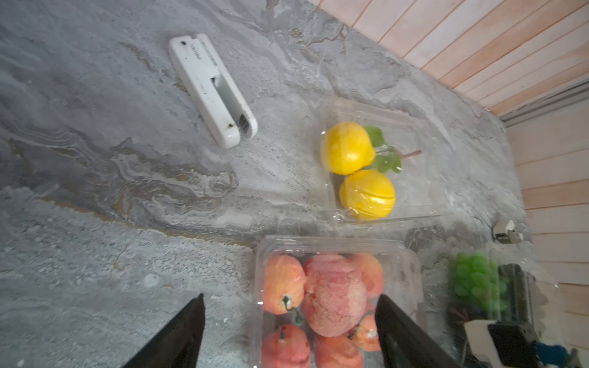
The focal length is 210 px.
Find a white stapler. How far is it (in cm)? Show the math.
Position in the image: (219, 101)
Endpoints: (192, 99), (230, 76)
Size in the image = √((230 - 192)² + (99 - 76)²) = 44 px
True size ≈ 4.3 cm
Depth = focal length · true size / size in the image = 210 · 4.3 / 44 = 20.5 cm
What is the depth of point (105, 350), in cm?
14.7
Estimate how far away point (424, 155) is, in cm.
38.1
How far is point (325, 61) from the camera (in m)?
0.315
